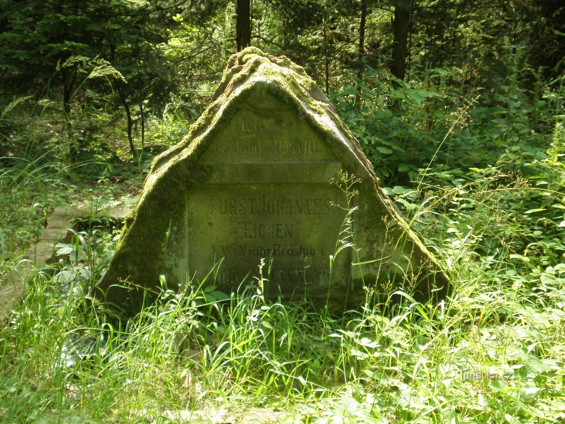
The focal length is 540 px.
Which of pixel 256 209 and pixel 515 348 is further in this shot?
pixel 256 209

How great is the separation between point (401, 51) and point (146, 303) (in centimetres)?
486

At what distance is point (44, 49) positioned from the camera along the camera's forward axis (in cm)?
526

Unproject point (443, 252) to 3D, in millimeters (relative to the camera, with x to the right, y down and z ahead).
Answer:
(1004, 254, 3350)

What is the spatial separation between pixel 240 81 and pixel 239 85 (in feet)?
0.09

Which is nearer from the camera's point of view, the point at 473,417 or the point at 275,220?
the point at 473,417

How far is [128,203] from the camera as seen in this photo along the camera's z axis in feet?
13.6

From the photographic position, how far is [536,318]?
2691 mm

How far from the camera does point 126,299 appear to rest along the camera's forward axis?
3070 mm

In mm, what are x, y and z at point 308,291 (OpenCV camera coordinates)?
(157, 469, 3203)

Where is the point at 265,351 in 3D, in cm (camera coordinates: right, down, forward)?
(-8, 68, 263)

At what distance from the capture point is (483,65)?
6.43m

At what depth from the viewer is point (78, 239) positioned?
3.42 meters

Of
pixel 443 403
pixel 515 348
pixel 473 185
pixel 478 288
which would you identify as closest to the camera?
pixel 443 403

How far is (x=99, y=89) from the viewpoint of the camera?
242 inches

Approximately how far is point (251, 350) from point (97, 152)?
3.93 meters

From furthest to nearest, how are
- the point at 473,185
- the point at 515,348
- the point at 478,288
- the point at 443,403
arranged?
the point at 473,185, the point at 478,288, the point at 515,348, the point at 443,403

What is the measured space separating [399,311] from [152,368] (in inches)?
51.5

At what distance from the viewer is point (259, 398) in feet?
7.88

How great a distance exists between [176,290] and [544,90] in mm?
4528

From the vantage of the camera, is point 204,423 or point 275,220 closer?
point 204,423

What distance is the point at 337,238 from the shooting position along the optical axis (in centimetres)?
320

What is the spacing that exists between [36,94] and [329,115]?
402 centimetres
